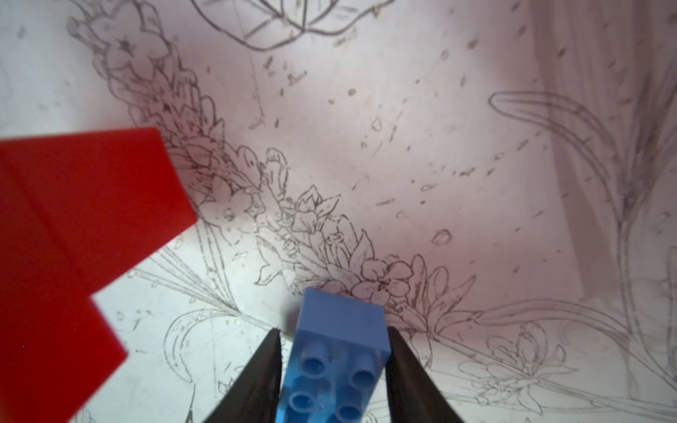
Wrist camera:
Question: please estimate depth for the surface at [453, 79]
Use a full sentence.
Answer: Relative to the camera, the surface at [453, 79] sits at a depth of 68mm.

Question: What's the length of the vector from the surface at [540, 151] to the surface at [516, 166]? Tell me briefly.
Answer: Straight-line distance, the surface at [540, 151] to the surface at [516, 166]: 8mm.

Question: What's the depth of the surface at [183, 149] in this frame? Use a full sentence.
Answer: The surface at [183, 149] has a depth from the camera of 79mm.

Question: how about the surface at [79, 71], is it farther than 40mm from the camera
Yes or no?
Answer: Yes

